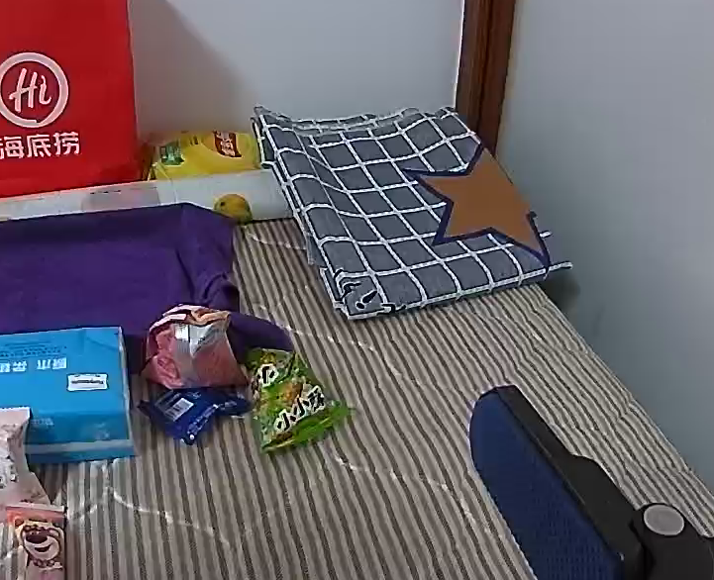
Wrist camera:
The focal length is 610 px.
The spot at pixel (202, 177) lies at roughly 25.4 in from the camera.
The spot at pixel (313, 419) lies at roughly 16.7 in from the camera.
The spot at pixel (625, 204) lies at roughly 24.8 in from the camera.
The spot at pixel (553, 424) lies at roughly 18.1 in from the camera.
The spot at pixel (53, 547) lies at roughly 12.0 in from the camera.
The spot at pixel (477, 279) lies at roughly 22.8 in from the camera.
